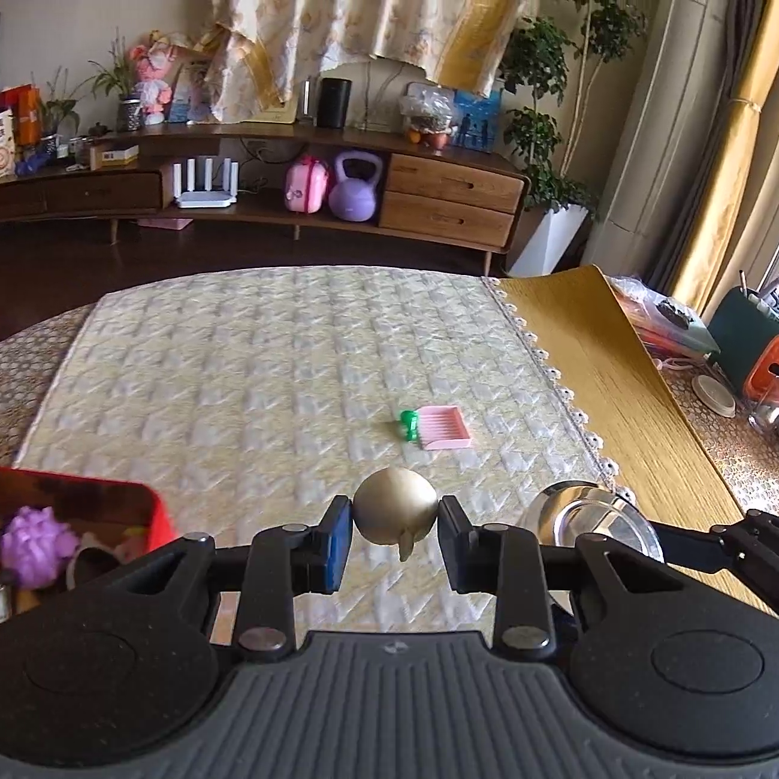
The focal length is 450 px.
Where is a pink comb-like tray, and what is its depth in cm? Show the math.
Pixel: (442, 427)
Opposite edges: (400, 429), (466, 426)
Apparent size = sqrt((466 - 400)^2 + (429 - 426)^2) = 66 px
Physical size ≈ 6.0 cm
Distance = focal length * physical size / apparent size = 450 * 6.0 / 66 = 40.9 cm
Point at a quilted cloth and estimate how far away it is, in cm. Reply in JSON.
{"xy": [248, 383], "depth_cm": 38.9}
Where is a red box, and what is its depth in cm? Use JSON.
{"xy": [49, 499], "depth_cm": 22.2}
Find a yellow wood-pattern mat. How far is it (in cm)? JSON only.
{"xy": [608, 371], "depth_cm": 52.1}
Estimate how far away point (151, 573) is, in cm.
7.4
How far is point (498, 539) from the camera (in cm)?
9.7
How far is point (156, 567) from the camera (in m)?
0.08
